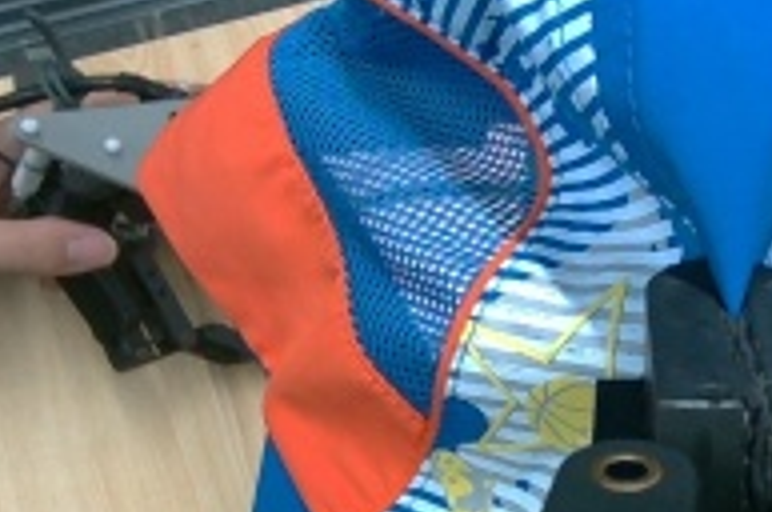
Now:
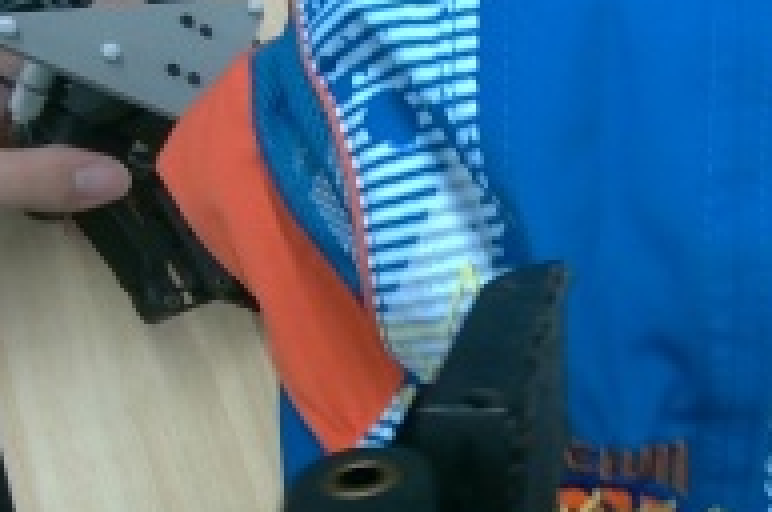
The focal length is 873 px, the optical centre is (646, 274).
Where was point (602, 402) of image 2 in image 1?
hidden
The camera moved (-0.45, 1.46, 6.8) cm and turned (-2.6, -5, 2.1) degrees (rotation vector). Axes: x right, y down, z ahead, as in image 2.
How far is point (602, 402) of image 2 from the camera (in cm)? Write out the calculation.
Match in image 1: hidden, so can't triangulate
Estimated depth ≈ 15.3 cm
